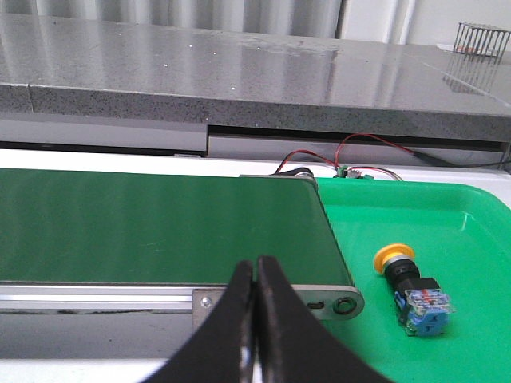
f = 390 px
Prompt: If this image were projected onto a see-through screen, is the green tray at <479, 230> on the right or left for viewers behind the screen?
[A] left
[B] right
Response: A

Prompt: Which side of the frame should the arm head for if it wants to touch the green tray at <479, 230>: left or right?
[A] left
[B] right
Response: B

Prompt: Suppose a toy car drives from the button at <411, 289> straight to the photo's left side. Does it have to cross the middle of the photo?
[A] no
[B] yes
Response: B

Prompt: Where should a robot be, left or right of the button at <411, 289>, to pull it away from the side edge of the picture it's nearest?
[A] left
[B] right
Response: A

